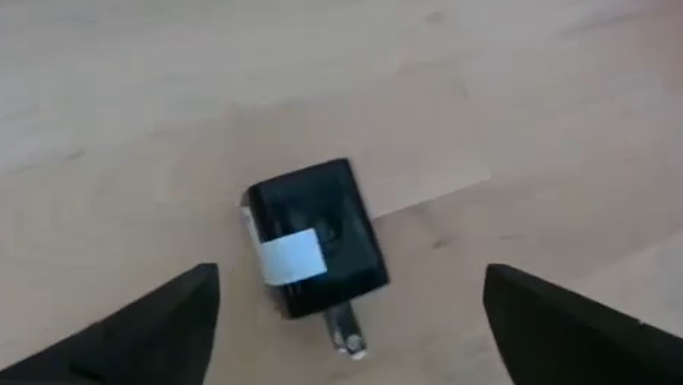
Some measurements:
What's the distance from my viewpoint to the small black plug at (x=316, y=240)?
The camera is 12.5 cm from the small black plug at (x=316, y=240).
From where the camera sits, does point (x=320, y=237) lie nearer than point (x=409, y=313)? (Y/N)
Y
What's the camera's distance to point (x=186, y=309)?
Point (x=186, y=309) sits about 8.3 cm away.
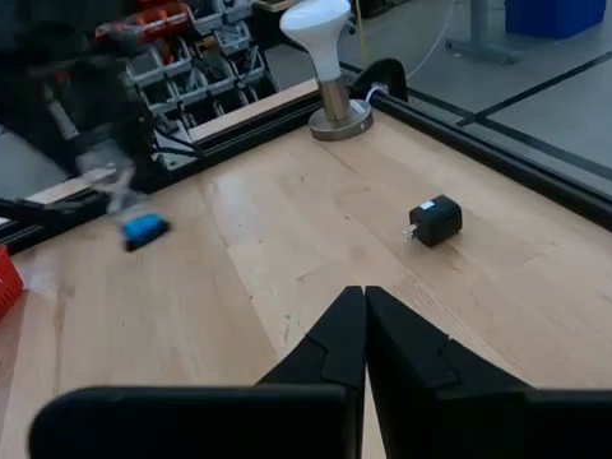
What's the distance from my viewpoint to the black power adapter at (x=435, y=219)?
The camera is 37.2 cm from the black power adapter at (x=435, y=219).
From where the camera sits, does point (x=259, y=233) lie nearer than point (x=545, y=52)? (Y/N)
Y
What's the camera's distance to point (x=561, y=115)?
Point (x=561, y=115) sits about 201.3 cm away.
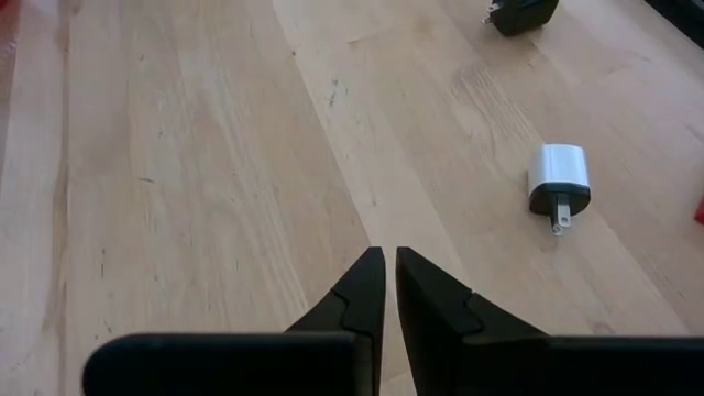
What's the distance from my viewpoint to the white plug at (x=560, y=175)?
The camera is 20.2 cm from the white plug at (x=560, y=175).
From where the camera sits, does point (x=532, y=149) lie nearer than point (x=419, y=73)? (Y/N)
Y
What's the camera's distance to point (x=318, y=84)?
Point (x=318, y=84) sits about 28.3 cm away.
